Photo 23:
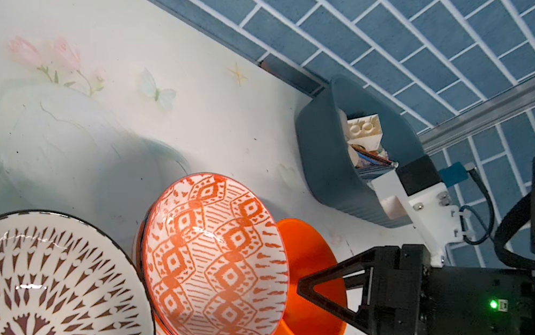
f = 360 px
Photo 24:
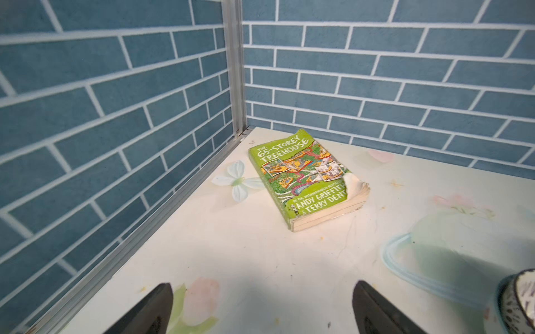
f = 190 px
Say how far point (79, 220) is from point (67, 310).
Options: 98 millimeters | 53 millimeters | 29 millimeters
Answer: 98 millimeters
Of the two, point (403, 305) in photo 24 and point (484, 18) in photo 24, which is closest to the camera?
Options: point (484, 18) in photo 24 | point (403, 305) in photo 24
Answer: point (403, 305) in photo 24
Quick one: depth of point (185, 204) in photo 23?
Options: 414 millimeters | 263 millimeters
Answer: 263 millimeters
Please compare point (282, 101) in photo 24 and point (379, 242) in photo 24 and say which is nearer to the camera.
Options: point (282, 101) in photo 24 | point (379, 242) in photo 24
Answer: point (379, 242) in photo 24
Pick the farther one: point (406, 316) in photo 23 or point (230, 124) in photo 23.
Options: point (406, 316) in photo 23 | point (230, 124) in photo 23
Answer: point (230, 124) in photo 23
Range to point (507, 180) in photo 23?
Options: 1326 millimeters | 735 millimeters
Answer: 735 millimeters
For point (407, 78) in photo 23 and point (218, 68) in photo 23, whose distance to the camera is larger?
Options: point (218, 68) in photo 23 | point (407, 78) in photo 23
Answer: point (407, 78) in photo 23
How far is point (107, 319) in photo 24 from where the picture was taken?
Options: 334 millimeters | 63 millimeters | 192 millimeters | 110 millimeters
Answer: 192 millimeters
